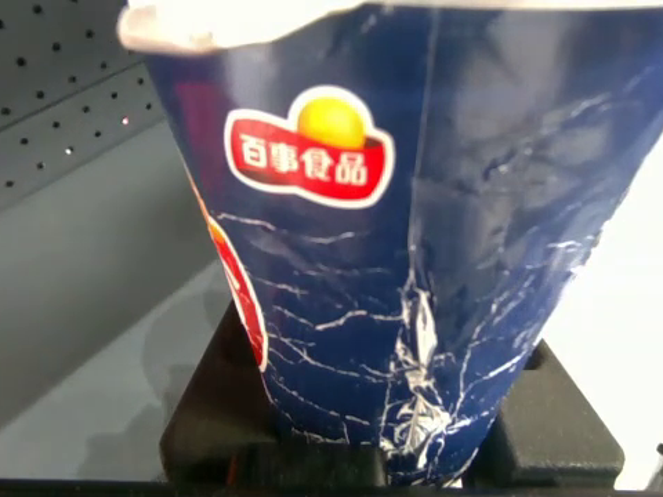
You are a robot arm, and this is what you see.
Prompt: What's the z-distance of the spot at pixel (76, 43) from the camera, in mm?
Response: 313mm

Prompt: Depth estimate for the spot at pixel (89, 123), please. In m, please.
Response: 0.351m

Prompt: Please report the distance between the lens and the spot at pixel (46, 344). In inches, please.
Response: 11.0in

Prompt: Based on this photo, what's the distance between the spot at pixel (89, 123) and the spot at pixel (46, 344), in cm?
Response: 17.2cm

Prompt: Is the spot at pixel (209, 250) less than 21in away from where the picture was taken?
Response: yep

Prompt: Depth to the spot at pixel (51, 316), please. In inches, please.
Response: 11.4in

